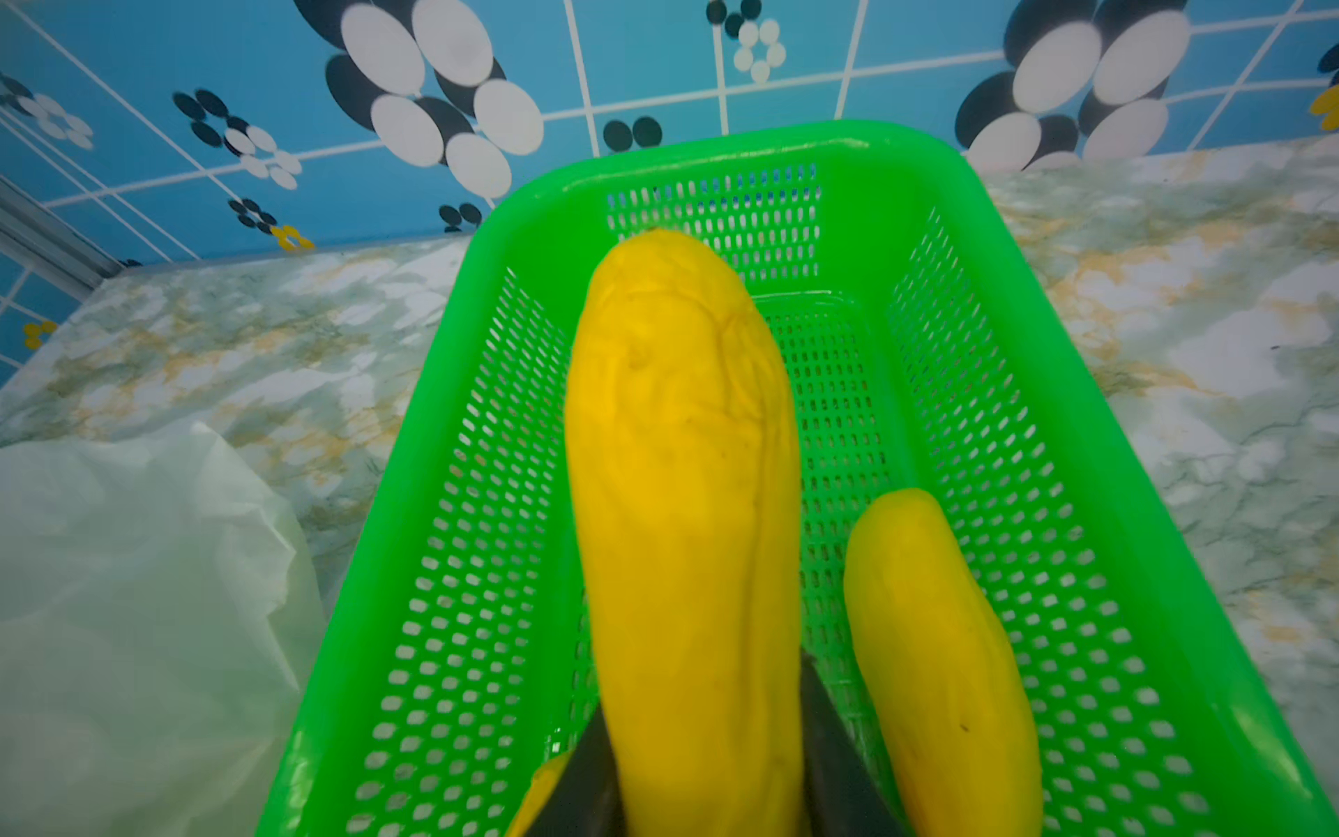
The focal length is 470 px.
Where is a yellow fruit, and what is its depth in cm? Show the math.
Pixel: (927, 632)
Edges: (870, 694), (1011, 649)
Size in the image = √((1011 − 870)² + (694 − 649)²) = 148 px
Real size ≈ 5.2 cm
Depth = focal length × real size / size in the image = 470 × 5.2 / 148 = 16.5 cm
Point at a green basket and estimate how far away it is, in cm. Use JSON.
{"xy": [946, 390], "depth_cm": 23.2}
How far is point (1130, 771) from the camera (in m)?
0.138
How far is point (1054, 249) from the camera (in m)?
0.322
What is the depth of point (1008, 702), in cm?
15.5
